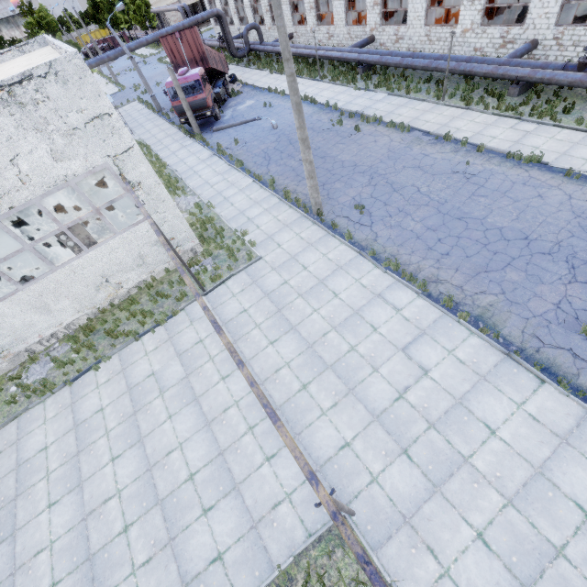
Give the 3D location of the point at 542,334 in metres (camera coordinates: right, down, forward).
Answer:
(7.07, 1.16, 8.34)

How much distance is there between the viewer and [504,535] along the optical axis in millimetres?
6137

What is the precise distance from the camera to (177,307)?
1248cm

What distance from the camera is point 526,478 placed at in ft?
21.7

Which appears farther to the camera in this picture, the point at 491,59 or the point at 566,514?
the point at 491,59

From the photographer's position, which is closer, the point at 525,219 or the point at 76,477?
the point at 76,477

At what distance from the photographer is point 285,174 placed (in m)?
17.2

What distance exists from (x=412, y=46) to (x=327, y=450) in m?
30.5

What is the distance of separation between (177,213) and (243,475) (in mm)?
10368

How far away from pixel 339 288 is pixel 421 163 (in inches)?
343

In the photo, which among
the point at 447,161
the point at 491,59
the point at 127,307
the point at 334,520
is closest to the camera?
the point at 334,520

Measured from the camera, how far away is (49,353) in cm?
1229

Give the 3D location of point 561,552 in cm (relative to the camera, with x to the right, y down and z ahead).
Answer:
(531, 513, 581)

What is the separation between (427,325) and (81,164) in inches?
501

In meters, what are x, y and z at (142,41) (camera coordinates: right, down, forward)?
(-14.78, -24.66, 28.75)

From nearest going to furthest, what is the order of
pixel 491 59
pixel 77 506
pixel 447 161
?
pixel 77 506 < pixel 447 161 < pixel 491 59

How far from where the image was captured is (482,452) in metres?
7.07

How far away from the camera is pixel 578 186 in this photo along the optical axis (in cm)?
1151

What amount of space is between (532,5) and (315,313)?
74.8 ft

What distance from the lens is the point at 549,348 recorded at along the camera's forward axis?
8.14 metres

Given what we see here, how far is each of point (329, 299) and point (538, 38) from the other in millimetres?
21664

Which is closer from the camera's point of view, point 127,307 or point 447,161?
point 127,307

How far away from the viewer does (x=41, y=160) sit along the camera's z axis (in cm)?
935
